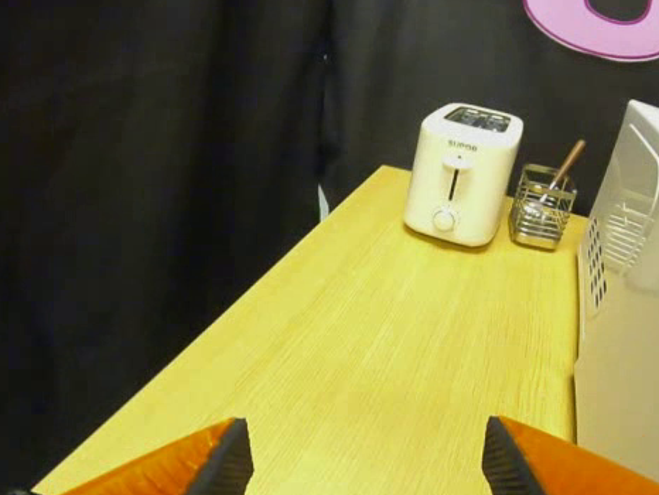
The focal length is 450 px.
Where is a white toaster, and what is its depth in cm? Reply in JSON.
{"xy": [467, 142], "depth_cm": 50.5}
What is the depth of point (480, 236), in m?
0.56
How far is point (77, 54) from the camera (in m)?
0.33
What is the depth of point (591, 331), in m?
0.37
